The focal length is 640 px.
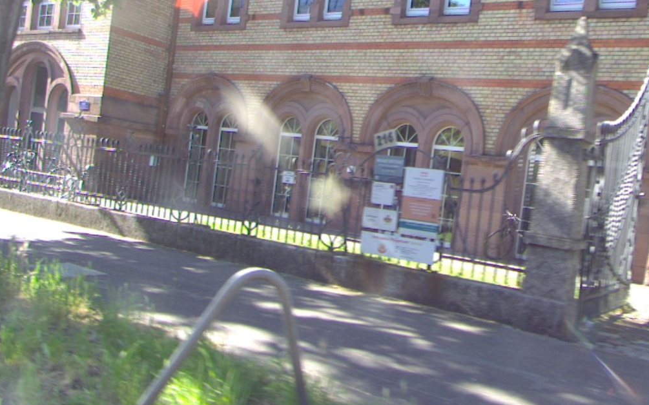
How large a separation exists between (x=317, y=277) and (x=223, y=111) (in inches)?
435

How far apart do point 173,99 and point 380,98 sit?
724 cm

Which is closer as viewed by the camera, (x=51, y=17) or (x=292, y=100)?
(x=292, y=100)

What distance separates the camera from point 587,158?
19.9 ft

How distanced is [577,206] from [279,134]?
463 inches

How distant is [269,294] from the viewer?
7058 mm

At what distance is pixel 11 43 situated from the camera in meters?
5.17

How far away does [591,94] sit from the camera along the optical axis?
6113 millimetres

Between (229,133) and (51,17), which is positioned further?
(51,17)

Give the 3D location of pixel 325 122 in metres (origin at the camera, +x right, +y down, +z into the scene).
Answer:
(0.06, -1.95, 16.18)

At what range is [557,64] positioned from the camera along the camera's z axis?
6209 mm

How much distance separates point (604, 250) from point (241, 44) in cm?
1286

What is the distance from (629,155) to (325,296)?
4184mm

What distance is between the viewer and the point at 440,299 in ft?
22.7

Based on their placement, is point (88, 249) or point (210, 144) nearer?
point (88, 249)

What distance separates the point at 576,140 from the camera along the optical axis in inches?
237

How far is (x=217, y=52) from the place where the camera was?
1819 centimetres

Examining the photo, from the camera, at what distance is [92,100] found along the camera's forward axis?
18.1m

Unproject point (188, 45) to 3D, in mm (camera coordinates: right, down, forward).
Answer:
(-3863, -4374, 19025)

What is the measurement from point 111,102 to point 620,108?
13.1 m

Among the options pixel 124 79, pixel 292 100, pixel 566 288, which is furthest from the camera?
pixel 124 79

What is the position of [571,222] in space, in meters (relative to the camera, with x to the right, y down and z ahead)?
(2.41, 0.19, 5.99)

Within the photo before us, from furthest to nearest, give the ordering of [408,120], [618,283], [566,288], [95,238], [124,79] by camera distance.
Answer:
[124,79] > [408,120] > [95,238] > [618,283] > [566,288]
